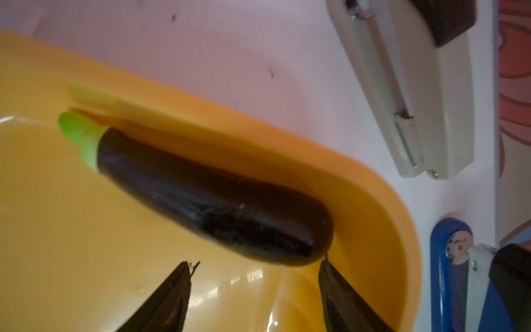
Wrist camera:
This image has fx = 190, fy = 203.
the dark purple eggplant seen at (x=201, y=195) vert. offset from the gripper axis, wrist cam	Up: 3.5 centimeters
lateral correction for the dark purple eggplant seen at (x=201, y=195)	Left
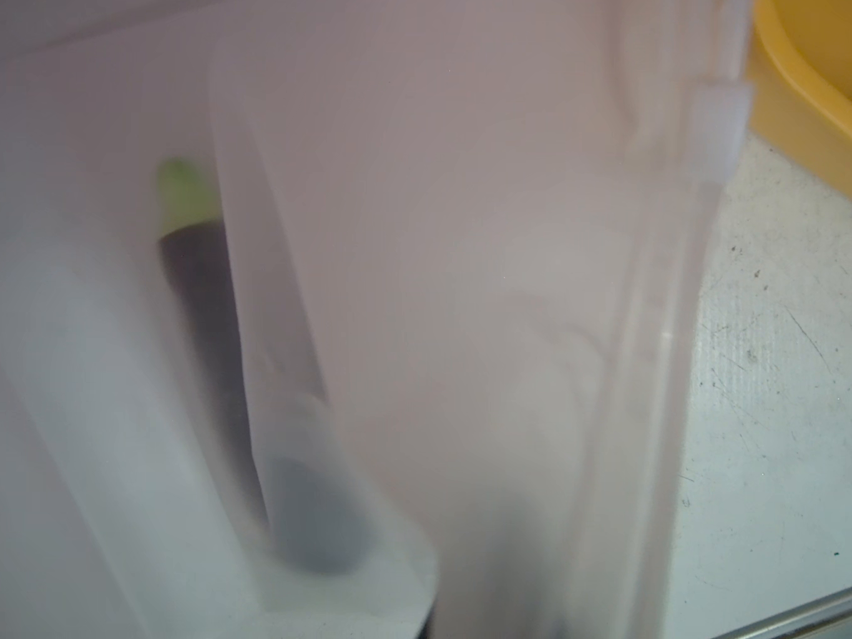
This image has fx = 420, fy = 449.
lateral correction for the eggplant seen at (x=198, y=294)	Left
